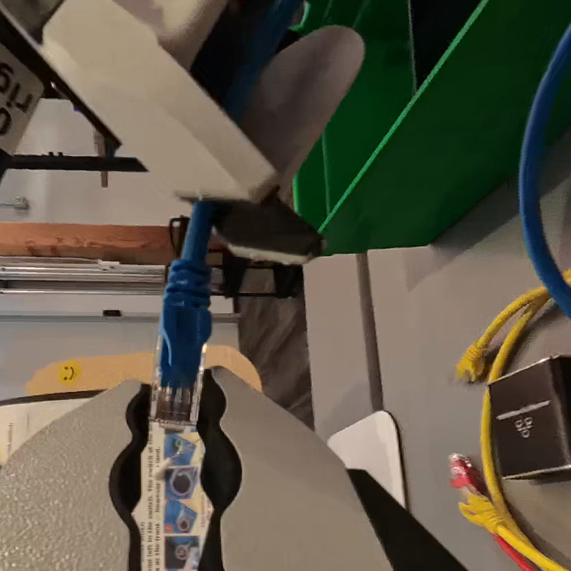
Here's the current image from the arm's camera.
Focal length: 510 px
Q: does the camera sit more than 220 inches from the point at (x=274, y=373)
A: No.
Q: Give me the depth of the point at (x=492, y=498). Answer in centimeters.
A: 33.3 centimeters.
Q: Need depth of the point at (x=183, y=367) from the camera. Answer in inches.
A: 4.6 inches.
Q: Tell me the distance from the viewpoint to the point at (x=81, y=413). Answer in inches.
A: 3.9 inches.
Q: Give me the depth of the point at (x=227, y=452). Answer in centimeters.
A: 9.4 centimeters.
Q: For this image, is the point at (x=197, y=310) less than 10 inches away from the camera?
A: Yes.
